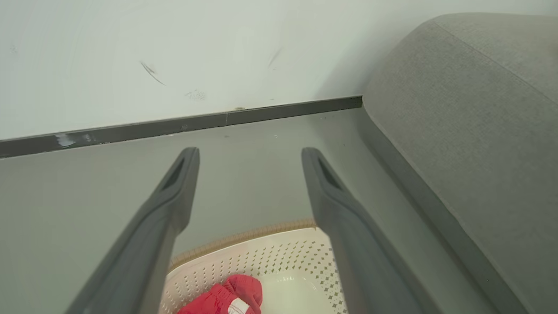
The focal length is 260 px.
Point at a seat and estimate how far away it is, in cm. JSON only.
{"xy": [488, 109], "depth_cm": 36.7}
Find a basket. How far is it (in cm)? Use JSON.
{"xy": [282, 253], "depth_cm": 37.5}
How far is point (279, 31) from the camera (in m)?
0.515
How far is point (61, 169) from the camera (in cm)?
51.5
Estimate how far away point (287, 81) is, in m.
0.623
